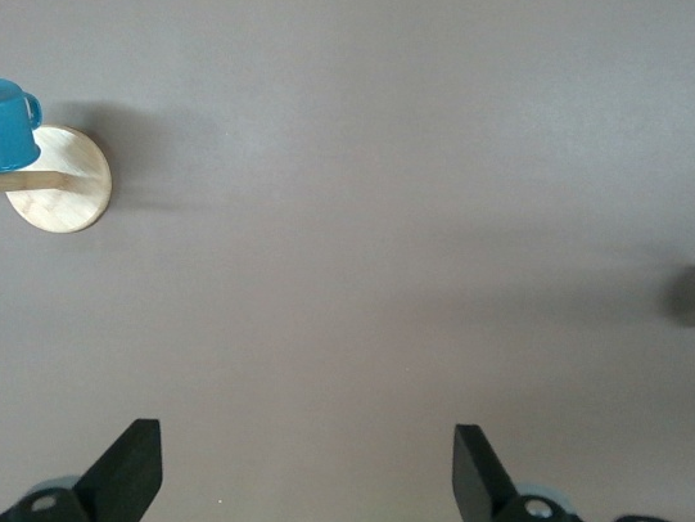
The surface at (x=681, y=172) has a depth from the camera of 61.6 cm.
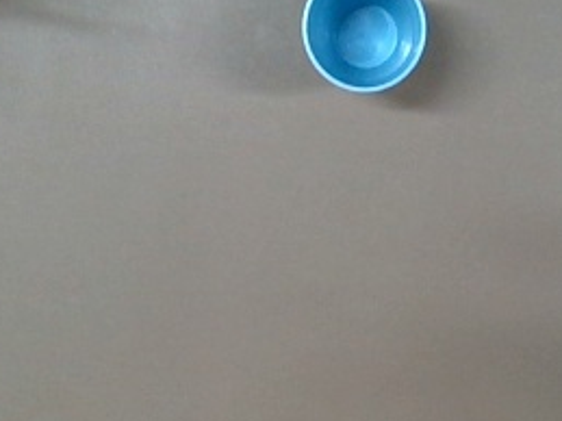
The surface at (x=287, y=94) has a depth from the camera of 64.5 cm.
